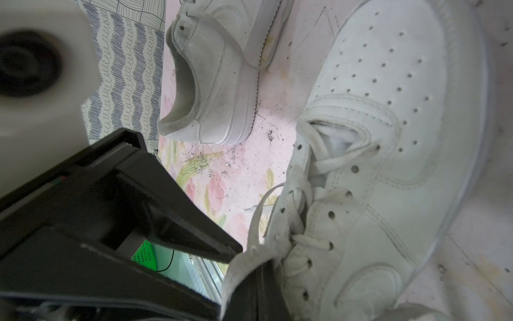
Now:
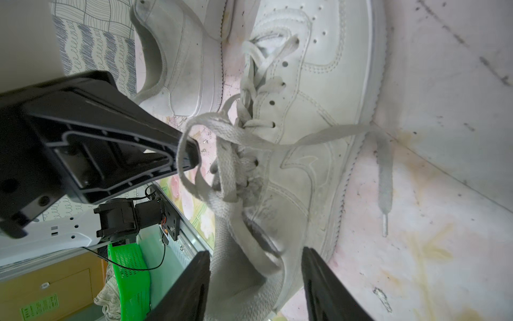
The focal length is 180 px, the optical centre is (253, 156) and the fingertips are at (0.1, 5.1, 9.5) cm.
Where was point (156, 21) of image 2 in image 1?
[195, 51]
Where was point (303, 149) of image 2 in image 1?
[364, 282]
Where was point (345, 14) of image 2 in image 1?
[449, 124]
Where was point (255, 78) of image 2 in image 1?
[311, 171]
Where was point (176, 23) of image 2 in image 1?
[216, 52]
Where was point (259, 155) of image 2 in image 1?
[310, 285]
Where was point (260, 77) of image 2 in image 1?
[318, 172]
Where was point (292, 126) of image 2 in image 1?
[354, 247]
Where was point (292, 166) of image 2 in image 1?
[348, 304]
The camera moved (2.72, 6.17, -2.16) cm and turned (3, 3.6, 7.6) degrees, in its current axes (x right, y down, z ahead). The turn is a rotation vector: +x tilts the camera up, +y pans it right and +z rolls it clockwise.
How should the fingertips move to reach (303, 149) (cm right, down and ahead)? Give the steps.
In image 1: (364, 282)
Lens distortion: small
Corrected for the turn = (364, 282) rotated by (-3, -3.6, -7.6) degrees = (369, 276)
Disparity in y = 276 − 149 = 127 px
Pixels from centre = 276 − 156 = 120 px
Depth = (focal length × move down − pixels from centre × move ahead) / disparity = (180 × 6.17 − 120 × (-2.16)) / 127 = (1110.6 − (-259.2)) / 127 = 1369.8 / 127 = 10.8 cm
Right of the camera = (x − centre x) × depth / focal length = (303 − 253) × 10.8 / 180 = 3.0 cm
Down from the camera = (y − centre y) × depth / focal length = (149 − 156) × 10.8 / 180 = -0.4 cm
Offset = (right, down, depth) − fingertips = (3.0, -0.4, 10.8) − (0.1, 5.1, 9.5) = (2.9, -5.5, 1.3) cm
Between the fingers? no
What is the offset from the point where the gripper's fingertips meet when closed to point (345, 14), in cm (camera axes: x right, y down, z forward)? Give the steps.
In image 1: (449, 124)
Lens distortion: small, but non-square pixels can throw off triangulation
Estimated depth ≈ 11.3 cm
Right of the camera ≈ 5.8 cm
Down from the camera ≈ -8.4 cm
Offset = (right, down, depth) − fingertips = (5.8, -8.4, 11.3) − (0.1, 5.1, 9.5) = (5.7, -13.5, 1.8) cm
Between the fingers? no
